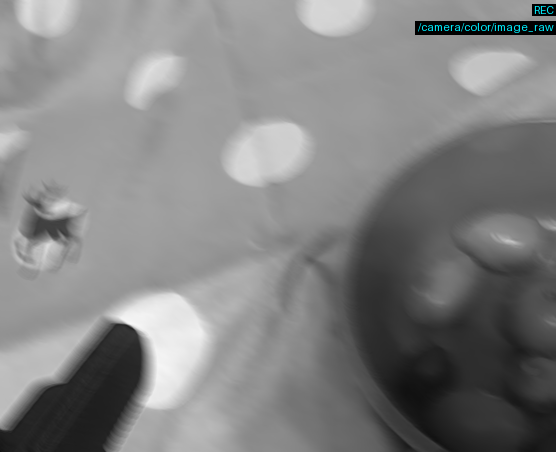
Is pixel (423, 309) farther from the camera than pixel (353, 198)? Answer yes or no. No
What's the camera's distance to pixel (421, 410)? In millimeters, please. About 242 millimetres
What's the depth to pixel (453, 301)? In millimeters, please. About 265 millimetres
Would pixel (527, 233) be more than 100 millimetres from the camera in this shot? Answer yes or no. Yes
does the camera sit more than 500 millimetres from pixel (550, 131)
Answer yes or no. No
